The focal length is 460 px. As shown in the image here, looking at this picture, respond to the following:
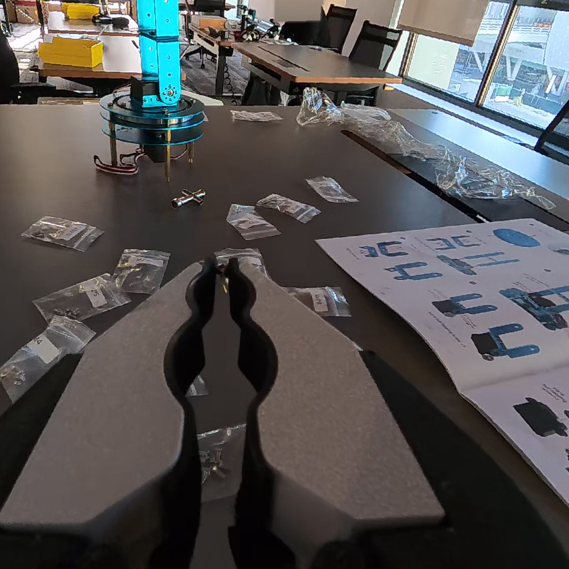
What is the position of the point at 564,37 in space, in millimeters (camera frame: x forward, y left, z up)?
(3829, -2055, 1837)

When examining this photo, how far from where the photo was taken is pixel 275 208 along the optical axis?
51.1 cm

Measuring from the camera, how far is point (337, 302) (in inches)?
14.73

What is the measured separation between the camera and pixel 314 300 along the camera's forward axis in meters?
0.37

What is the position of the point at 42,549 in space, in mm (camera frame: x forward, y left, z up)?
(56, 32, -35)

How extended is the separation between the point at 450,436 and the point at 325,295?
11.86 inches

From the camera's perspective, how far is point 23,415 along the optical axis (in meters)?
0.07

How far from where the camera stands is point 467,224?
54.8 centimetres

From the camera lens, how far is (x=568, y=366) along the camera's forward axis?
351 mm

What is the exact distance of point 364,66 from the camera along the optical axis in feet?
10.85

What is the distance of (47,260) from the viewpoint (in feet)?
1.20

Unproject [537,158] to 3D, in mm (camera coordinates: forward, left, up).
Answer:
(2257, -1116, 560)

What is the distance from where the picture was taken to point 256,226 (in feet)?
1.54
